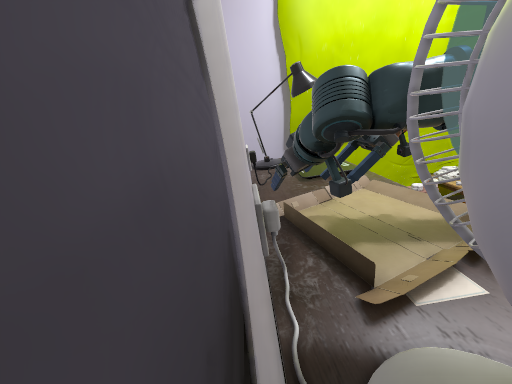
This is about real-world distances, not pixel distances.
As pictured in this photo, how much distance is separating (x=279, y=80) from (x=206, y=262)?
4.650 ft

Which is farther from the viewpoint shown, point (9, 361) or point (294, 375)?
point (294, 375)

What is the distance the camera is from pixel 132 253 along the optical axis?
0.830 feet

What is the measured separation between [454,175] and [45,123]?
7.224 ft

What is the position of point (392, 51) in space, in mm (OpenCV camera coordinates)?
(957, -985, 1417)

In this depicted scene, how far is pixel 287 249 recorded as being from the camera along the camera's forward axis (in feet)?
1.36

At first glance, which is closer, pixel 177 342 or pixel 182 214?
pixel 177 342

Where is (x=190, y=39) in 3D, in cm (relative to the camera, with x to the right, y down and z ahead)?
(-29.0, -67.5, 89.5)

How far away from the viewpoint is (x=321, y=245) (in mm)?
408

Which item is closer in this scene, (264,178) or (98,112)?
(98,112)

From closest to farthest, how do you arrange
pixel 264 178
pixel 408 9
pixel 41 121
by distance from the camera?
pixel 41 121, pixel 264 178, pixel 408 9

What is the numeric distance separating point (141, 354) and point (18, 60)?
1.012ft

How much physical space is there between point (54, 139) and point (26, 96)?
0.03 meters

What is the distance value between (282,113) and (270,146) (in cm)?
26.8

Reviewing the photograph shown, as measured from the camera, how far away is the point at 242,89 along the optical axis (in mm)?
1499

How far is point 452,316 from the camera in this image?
9.86 inches

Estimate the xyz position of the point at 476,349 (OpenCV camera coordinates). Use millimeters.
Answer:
(236, 169, 217)

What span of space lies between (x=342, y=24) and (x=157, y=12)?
1.38 meters

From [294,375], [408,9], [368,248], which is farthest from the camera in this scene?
[408,9]

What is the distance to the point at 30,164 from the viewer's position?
15.2cm

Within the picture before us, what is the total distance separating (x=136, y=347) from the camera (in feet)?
0.76

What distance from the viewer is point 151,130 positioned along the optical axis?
0.36 m

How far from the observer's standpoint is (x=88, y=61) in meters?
0.23
